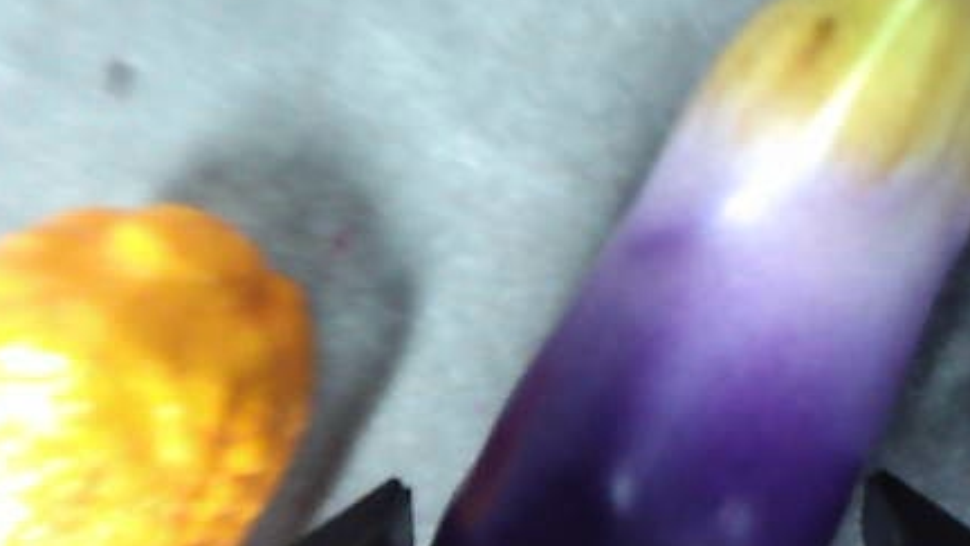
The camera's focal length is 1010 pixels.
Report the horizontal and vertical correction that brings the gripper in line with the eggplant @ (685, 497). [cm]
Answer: 0.4 centimeters right, 1.8 centimeters up.
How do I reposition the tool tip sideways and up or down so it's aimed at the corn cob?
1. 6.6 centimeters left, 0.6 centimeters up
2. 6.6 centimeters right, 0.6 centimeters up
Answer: 1
